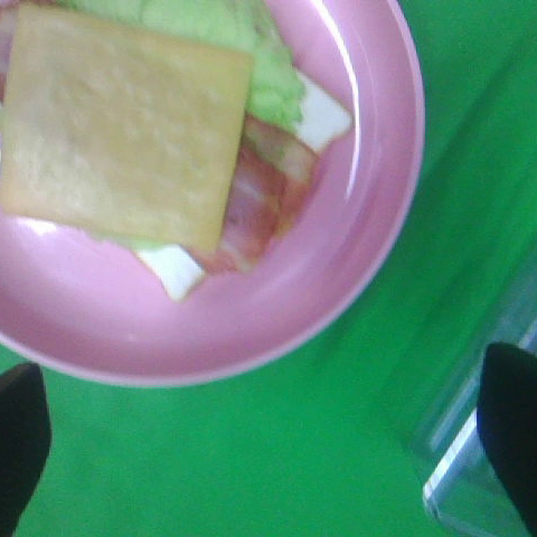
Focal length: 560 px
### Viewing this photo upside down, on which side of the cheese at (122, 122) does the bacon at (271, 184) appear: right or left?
left

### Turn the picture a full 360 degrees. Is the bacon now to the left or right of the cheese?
right

